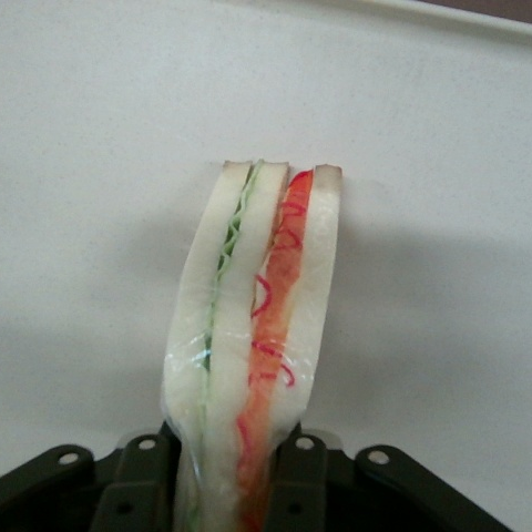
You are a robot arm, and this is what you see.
What does the arm have to do, in the gripper's frame, to bring its fingertips to the sandwich at pixel x=253, y=331? (Unit: millimeters) A rough figure will do.
Looks like 7 millimetres to the right, 42 millimetres up and 35 millimetres back.

